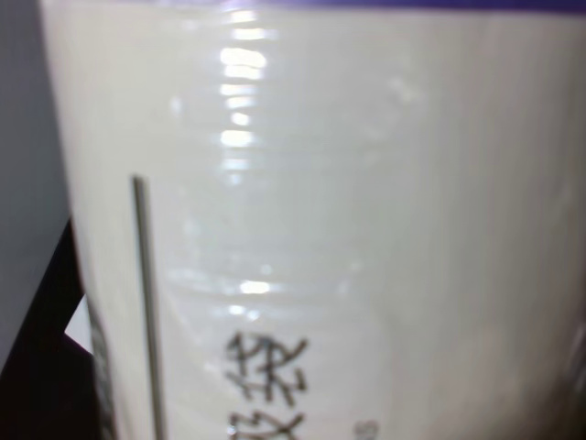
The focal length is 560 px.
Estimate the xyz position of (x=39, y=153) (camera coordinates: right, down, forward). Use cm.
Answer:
(-22.7, -5.7, 50.7)

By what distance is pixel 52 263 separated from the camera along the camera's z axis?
0.51 m

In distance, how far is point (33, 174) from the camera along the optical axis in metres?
0.51

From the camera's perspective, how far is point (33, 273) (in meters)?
0.51

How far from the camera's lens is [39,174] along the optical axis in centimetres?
50.8

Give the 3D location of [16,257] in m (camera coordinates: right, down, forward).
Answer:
(-0.251, 0.037, 0.514)

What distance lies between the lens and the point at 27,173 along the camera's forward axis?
0.51 m

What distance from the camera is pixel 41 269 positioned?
0.51 metres

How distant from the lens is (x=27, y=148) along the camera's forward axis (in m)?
0.50

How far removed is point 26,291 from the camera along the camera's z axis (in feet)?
1.66

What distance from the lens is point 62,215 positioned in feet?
1.71
